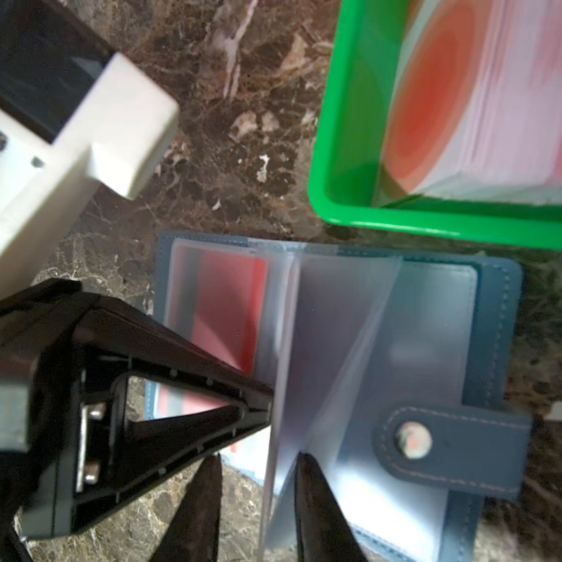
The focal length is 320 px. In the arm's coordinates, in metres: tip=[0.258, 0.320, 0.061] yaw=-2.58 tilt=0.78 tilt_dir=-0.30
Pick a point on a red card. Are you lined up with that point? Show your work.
Red card: pixel (228, 311)
Where the gripper would land if lowered straight down: (288, 446)
Error right in the picture: about -0.043 m
Error up in the picture: about 0.047 m
Picture right, in the arm's axes = (cos(yaw), sin(yaw)) = (cos(-2.58), sin(-2.58)) = (-0.846, -0.533)
Picture up, in the arm's axes = (-sin(yaw), cos(yaw)) = (0.533, -0.846)
Move = error right * picture right + error up * picture up = -0.043 * (-0.846, -0.533) + 0.047 * (0.533, -0.846) = (0.061, -0.017) m
Goal = tip + move = (0.258, 0.320) + (0.061, -0.017) = (0.319, 0.303) m
Distance to move = sqrt(0.061^2 + (-0.017)^2) = 0.063 m
Lined up (within 0.02 m)? 0.063 >= 0.02, so no
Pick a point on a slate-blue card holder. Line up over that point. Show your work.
Slate-blue card holder: pixel (490, 301)
Where the gripper would land if lowered straight down: (288, 446)
Error right in the picture: about 0.062 m
Error up in the picture: about 0.048 m
Picture right, in the arm's axes = (cos(yaw), sin(yaw)) = (cos(-2.58), sin(-2.58)) = (-0.846, -0.533)
Picture up, in the arm's axes = (-sin(yaw), cos(yaw)) = (0.533, -0.846)
Move = error right * picture right + error up * picture up = 0.062 * (-0.846, -0.533) + 0.048 * (0.533, -0.846) = (-0.027, -0.074) m
Goal = tip + move = (0.258, 0.320) + (-0.027, -0.074) = (0.231, 0.246) m
Distance to move = sqrt((-0.027)^2 + (-0.074)^2) = 0.079 m
Lined up to begin with (within 0.02 m)? 0.079 >= 0.02, so no
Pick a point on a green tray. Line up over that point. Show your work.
Green tray: pixel (343, 210)
Where the gripper would land if lowered straight down: (288, 446)
Error right in the picture: about 0.026 m
Error up in the picture: about 0.072 m
Picture right, in the arm's axes = (cos(yaw), sin(yaw)) = (cos(-2.58), sin(-2.58)) = (-0.846, -0.533)
Picture up, in the arm's axes = (-sin(yaw), cos(yaw)) = (0.533, -0.846)
Move = error right * picture right + error up * picture up = 0.026 * (-0.846, -0.533) + 0.072 * (0.533, -0.846) = (0.016, -0.075) m
Goal = tip + move = (0.258, 0.320) + (0.016, -0.075) = (0.274, 0.245) m
Distance to move = sqrt(0.016^2 + (-0.075)^2) = 0.077 m
Lined up to begin with (within 0.02 m)? 0.077 >= 0.02, so no
